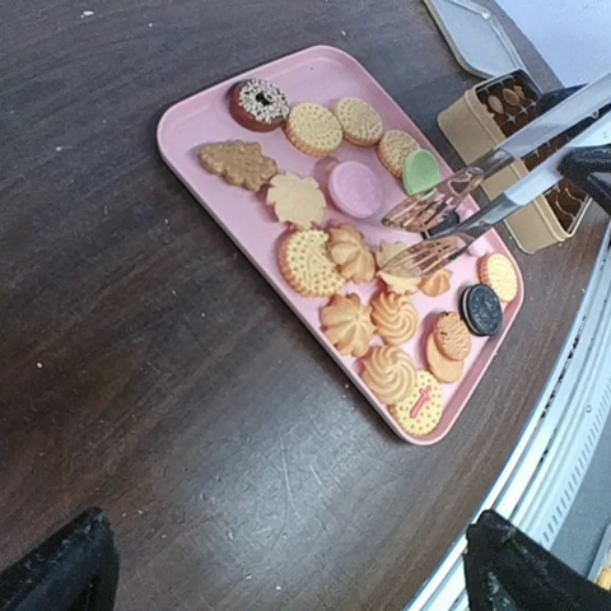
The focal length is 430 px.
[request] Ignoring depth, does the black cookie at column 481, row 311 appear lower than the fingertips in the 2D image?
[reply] No.
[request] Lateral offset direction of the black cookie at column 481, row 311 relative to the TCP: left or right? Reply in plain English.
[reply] Should be right.
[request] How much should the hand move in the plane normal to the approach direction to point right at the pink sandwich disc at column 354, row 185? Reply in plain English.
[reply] Go 4.5 centimeters right and 5.2 centimeters up.
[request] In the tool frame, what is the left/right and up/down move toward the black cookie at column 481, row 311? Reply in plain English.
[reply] It's 16.2 centimeters right and 4.8 centimeters down.
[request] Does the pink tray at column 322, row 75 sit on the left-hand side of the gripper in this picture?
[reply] no
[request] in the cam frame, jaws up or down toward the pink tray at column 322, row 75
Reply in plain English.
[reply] Move the hand up.
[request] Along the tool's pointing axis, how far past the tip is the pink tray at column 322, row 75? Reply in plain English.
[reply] Looks like 33.7 centimeters.
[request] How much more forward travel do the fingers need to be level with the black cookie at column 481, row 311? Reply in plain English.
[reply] That'd be 25.2 centimeters.
